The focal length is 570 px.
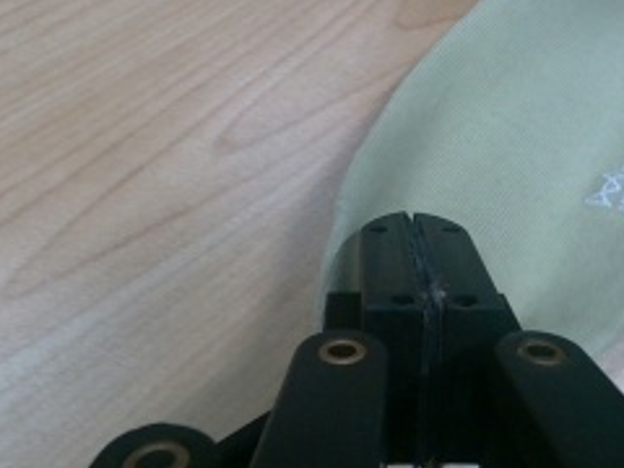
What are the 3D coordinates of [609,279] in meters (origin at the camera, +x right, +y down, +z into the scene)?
(0.064, 0.010, 0.116)

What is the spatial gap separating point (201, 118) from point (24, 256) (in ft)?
0.148

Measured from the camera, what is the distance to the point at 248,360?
104 millimetres

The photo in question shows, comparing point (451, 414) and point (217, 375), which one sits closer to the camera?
point (451, 414)

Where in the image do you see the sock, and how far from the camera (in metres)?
[583,126], 0.133 metres

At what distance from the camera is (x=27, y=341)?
102 mm

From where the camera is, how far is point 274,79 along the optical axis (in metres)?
0.134

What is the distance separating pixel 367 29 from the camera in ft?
0.474

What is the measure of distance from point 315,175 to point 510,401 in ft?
0.234

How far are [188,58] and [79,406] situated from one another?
0.079 meters

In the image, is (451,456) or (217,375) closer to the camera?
(451,456)

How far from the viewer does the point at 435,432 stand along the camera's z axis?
7.6 cm

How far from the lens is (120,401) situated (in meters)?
0.099

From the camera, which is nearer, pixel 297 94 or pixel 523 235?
pixel 523 235

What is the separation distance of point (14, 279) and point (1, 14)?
0.066 m

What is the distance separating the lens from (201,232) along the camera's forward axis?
0.114m

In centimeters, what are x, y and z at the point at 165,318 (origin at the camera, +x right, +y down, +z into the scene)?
(-2.7, 1.6, 10.6)

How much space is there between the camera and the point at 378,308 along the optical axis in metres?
0.075
